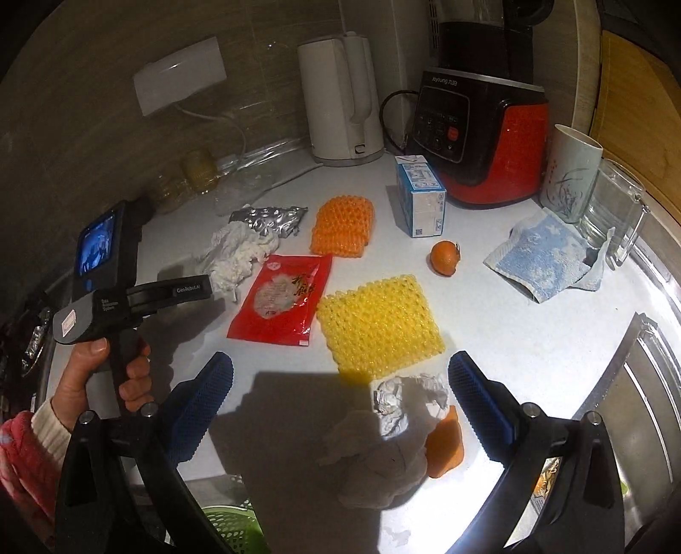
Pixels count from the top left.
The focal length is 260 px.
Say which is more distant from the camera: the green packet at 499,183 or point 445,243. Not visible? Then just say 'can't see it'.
can't see it

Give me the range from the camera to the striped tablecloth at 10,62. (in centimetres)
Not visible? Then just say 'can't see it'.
can't see it

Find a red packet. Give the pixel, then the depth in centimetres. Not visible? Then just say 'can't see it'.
283,294, 26.1 centimetres

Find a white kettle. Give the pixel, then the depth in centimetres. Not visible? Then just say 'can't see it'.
341,98, 36.0 centimetres

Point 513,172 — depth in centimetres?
28.1 centimetres

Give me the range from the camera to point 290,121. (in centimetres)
51.8 centimetres

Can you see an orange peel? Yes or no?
Yes

